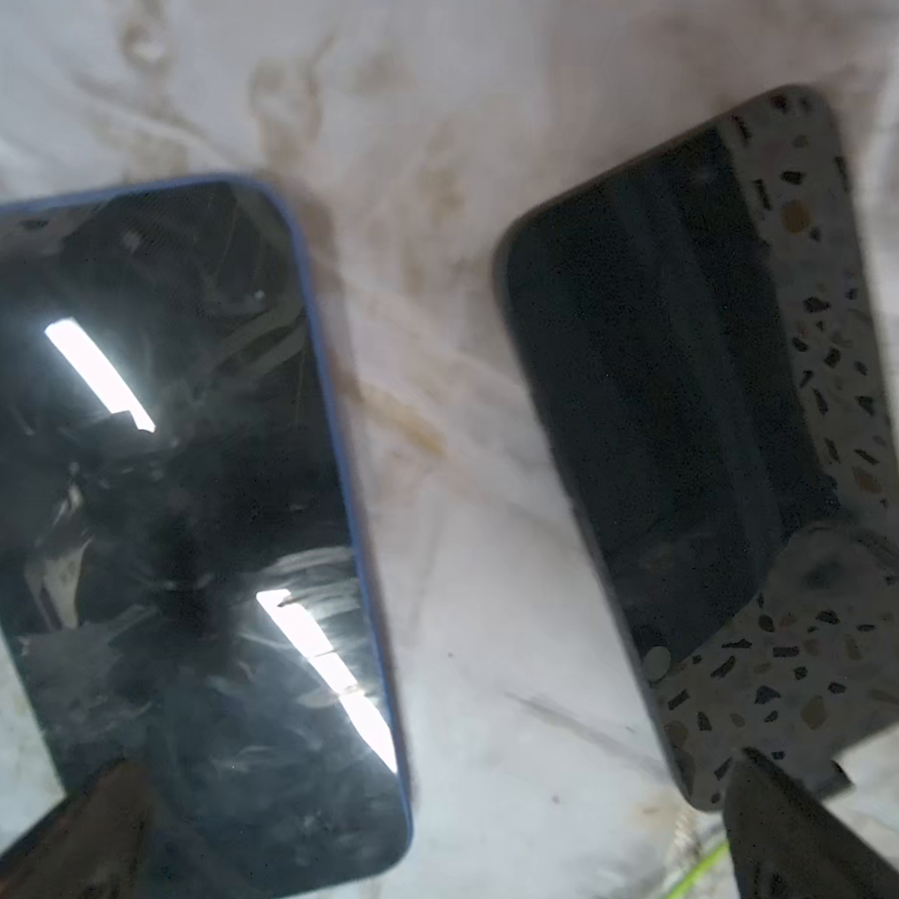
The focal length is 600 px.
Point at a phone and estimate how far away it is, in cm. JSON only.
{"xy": [687, 299], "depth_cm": 11.7}
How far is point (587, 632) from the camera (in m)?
0.141
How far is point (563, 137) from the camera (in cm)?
11.5
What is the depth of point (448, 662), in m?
0.138
